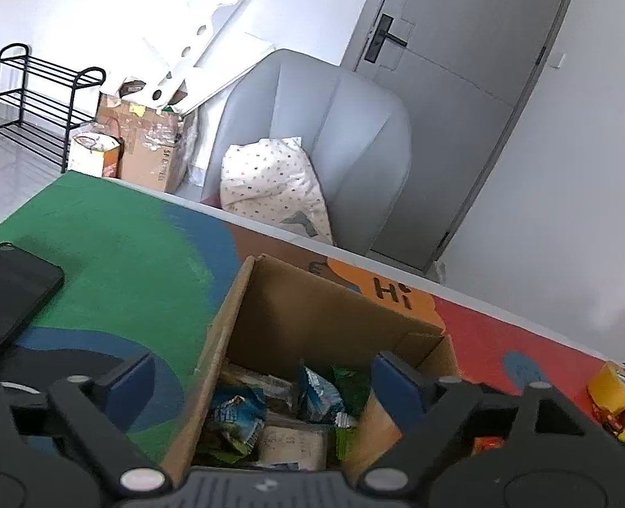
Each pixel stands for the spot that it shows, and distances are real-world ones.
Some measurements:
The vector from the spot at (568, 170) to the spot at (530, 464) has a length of 161.0 cm.
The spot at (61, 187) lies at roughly 41.8 cm from the camera.
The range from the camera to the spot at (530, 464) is 6.0 cm.
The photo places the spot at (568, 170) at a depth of 132.6 cm.
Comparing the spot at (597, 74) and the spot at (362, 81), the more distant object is the spot at (597, 74).
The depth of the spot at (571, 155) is 132.7 cm.
